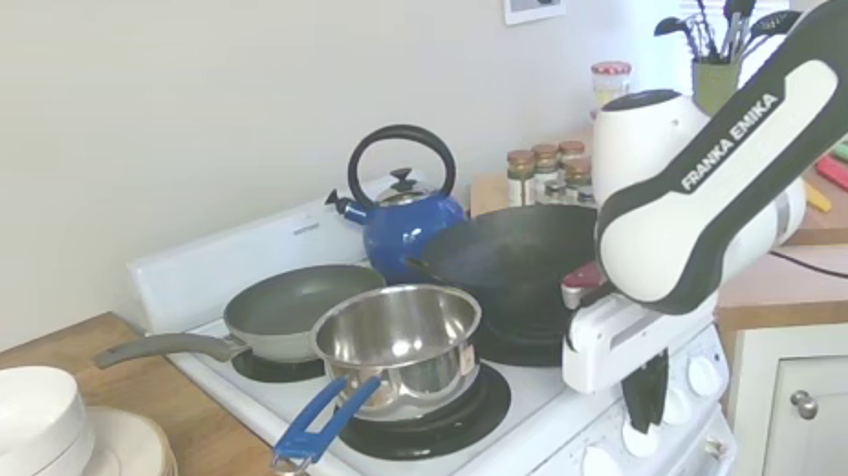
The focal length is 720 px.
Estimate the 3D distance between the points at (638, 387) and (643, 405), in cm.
2.4
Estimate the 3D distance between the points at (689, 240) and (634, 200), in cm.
4.8
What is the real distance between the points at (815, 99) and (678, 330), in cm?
35.3
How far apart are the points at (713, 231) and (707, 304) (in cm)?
29.2
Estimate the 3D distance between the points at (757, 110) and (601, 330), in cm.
26.5
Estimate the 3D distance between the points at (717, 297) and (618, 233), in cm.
28.0
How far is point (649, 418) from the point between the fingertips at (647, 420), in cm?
2.0
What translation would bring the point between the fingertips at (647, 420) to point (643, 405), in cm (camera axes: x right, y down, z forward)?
-1.0, -2.1, -2.4
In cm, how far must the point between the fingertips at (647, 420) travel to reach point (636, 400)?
3.5
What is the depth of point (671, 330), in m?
0.698
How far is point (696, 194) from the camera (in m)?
0.461
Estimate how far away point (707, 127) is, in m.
0.449
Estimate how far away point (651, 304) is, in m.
0.515
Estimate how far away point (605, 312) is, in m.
0.634
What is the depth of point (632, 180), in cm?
59.7
